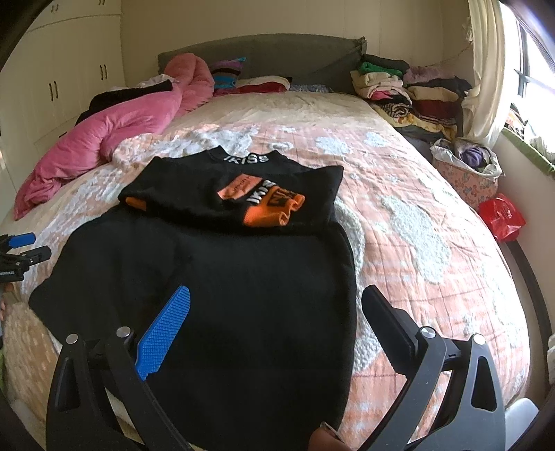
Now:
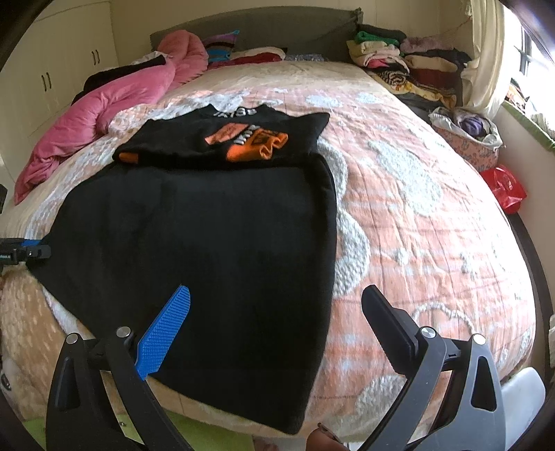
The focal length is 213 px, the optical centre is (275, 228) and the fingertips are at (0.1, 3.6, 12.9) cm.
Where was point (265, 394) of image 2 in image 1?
out of view
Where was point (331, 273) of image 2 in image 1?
[350, 353]
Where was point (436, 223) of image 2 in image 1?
[444, 289]
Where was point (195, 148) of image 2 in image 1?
[207, 203]
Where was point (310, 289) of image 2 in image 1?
[333, 369]
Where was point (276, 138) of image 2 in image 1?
[294, 201]
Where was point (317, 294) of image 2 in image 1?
[339, 371]
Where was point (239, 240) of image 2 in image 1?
[265, 323]
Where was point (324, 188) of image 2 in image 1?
[345, 265]
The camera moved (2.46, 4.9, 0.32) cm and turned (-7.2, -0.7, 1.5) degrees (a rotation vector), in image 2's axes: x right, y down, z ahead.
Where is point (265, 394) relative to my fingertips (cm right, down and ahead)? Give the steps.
Match in image 1: out of view, so can't triangulate
Depth by eye ≈ 10.9 cm
Right of the camera ≈ -0.7 cm
Down from the camera ≈ 11.0 cm
From the fingertips = (right, down, depth) - fingertips = (-0.7, 11.0, 10.9) - (0.1, 3.6, 12.9) = (-0.8, 7.4, -2.0) cm
Between the fingers? no
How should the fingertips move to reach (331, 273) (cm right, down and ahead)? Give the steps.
Match in image 1: (350, 353)
Lens distortion: too large to triangulate
Depth by eye ≈ 14.9 cm
Right of the camera ≈ 4.0 cm
Down from the camera ≈ 3.3 cm
From the fingertips = (right, down, depth) - fingertips = (4.0, 3.3, 14.9) - (0.1, 3.6, 12.9) = (3.9, -0.3, 2.0) cm
Between the fingers? no
